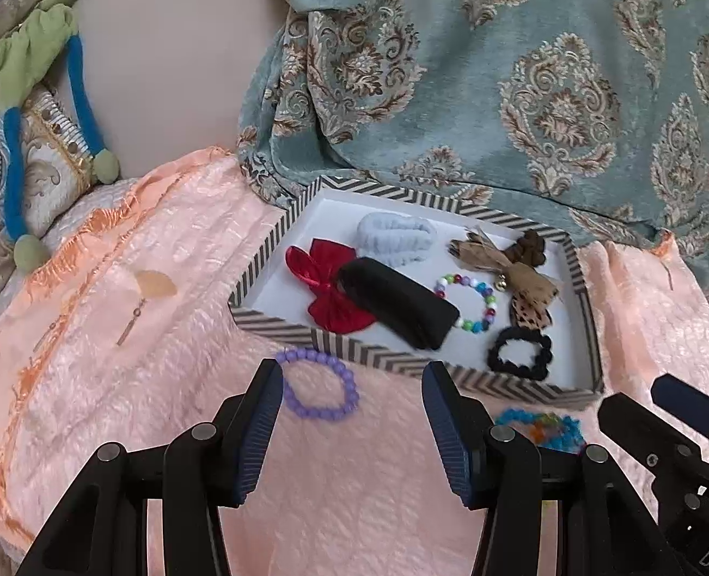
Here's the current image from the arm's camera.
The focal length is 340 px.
The range from the camera to the red bow at (x=334, y=282) is 30.1 centimetres.
The depth of the pale blue scrunchie at (x=396, y=236) is 32.0 centimetres.
Comparing the teal patterned blanket at (x=491, y=70) and the striped-rim white tray at (x=388, y=361), the smaller distance from the camera belongs to the striped-rim white tray.
The Euclidean distance from the pale blue scrunchie at (x=396, y=236) to the striped-rim white tray at (x=388, y=361) measures 12.6 centimetres.
Between pixel (x=375, y=537) and the small earring at (x=129, y=323), the one more in the foreground is pixel (x=375, y=537).
The black folded pouch at (x=399, y=307) is at a depth of 27.9 centimetres.
Pixel (x=110, y=213) appears at a camera distance of 40.6 centimetres.
